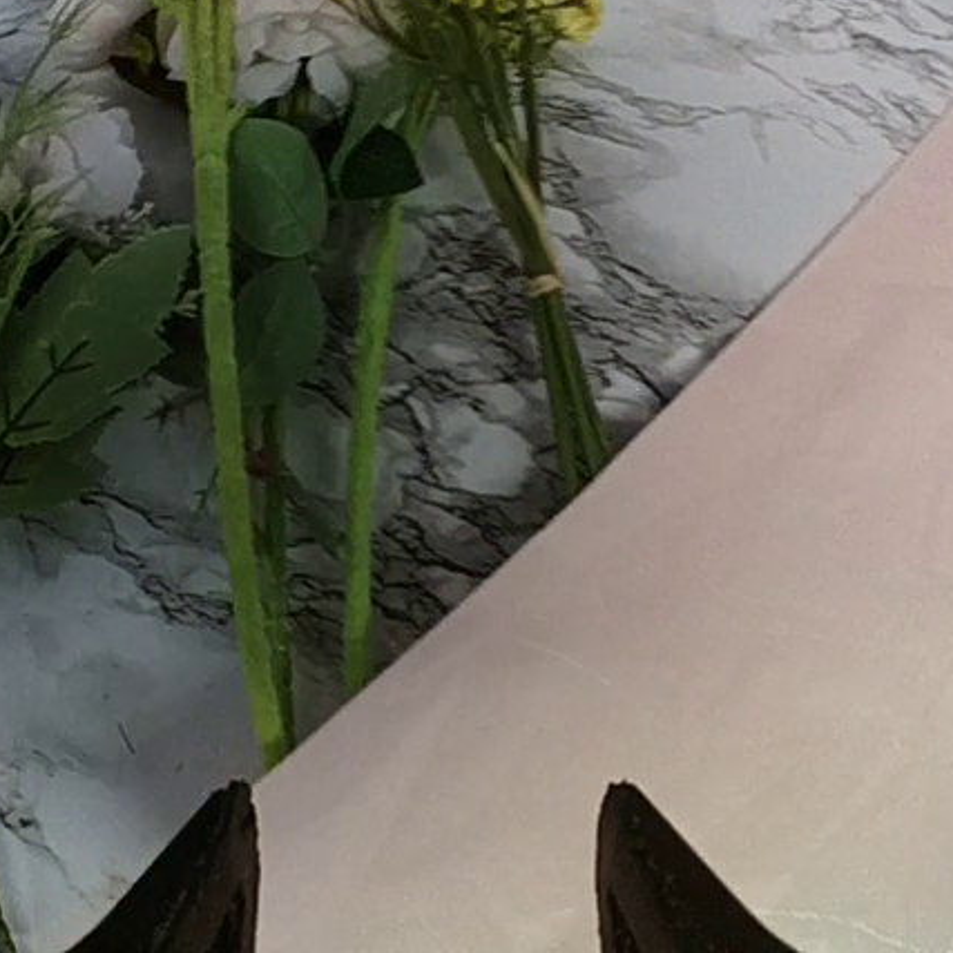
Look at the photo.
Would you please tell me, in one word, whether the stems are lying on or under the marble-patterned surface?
On.

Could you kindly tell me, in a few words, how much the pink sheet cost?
Sorry, the photo can't tell.

up or down in the picture so the gripper points at the flowers at pixel <226, 329>
Up.

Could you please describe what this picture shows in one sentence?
Green stems, leaves and a few pale and yellow blooms lie on a white surface with dark marbled veins, beside a large pale pink sheet, with two dark gripper fingers at the bottom edge.

